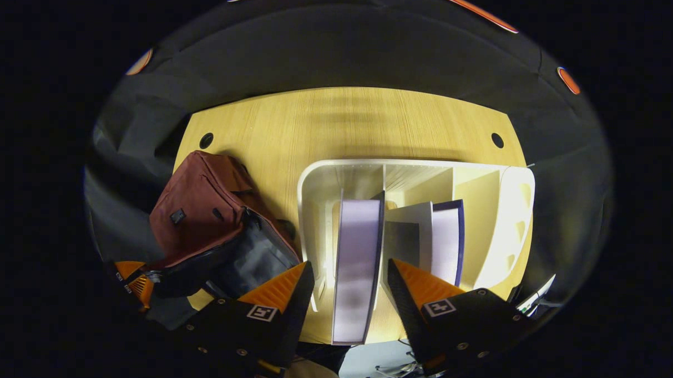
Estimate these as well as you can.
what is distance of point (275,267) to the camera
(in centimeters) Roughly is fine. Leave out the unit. 32
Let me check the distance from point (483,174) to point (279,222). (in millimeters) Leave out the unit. 376
